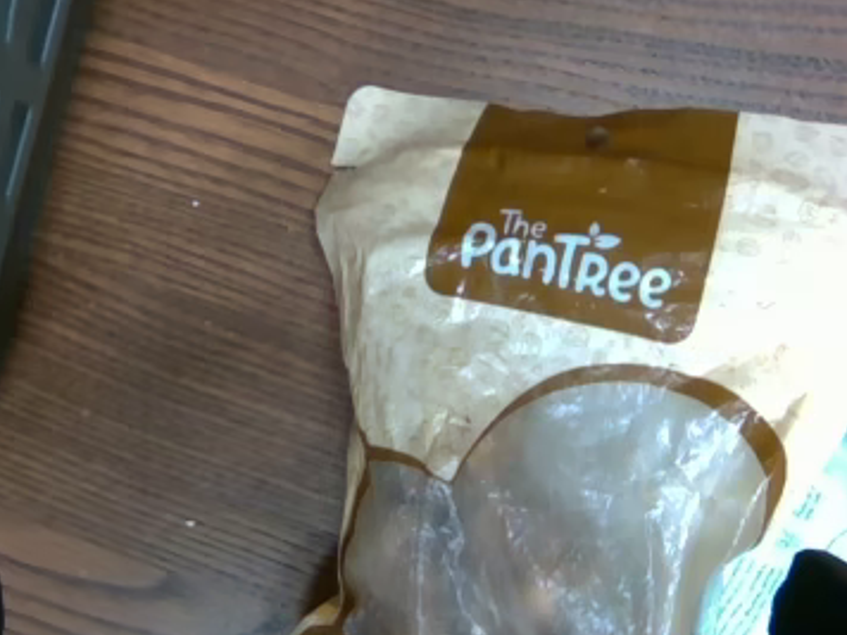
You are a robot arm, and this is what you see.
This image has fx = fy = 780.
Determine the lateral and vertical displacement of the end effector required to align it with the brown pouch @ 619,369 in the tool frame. It's 6.6 centimetres to the right and 2.4 centimetres down.
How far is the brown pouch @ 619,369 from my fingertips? Estimated at 12.1 centimetres.
